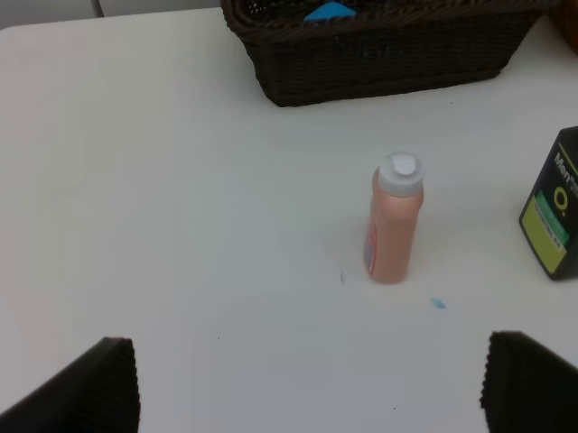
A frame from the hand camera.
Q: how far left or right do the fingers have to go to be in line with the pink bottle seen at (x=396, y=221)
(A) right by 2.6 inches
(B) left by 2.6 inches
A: A
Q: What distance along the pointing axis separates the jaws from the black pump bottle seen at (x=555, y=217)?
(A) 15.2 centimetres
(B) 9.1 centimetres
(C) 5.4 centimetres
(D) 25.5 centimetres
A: D
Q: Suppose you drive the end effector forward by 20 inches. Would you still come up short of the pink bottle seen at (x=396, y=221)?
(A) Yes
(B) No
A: B
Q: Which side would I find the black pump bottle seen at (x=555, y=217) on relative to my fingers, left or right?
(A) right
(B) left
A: A
